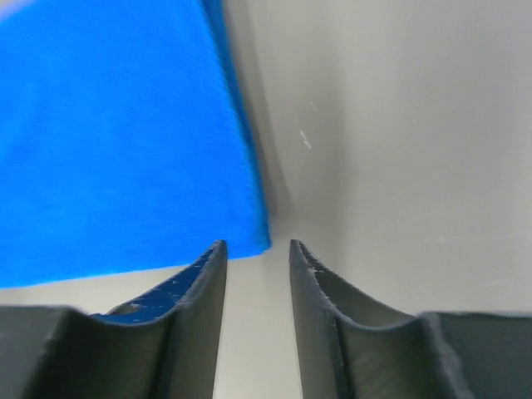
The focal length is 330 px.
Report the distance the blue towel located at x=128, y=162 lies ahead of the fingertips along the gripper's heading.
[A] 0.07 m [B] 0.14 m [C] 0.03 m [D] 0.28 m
A
